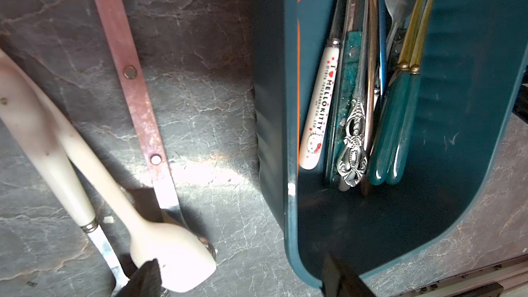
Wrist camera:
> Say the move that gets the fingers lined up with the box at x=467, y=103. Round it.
16 centimeters to the right, 2 centimeters up
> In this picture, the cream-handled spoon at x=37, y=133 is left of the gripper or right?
left
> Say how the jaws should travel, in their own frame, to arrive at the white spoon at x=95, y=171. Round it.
8 centimeters to the left, 1 centimeter up, 5 centimeters forward
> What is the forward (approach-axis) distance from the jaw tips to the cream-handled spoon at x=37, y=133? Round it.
approx. 4 centimeters
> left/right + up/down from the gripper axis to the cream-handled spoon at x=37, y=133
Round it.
9 centimeters to the left, 4 centimeters up
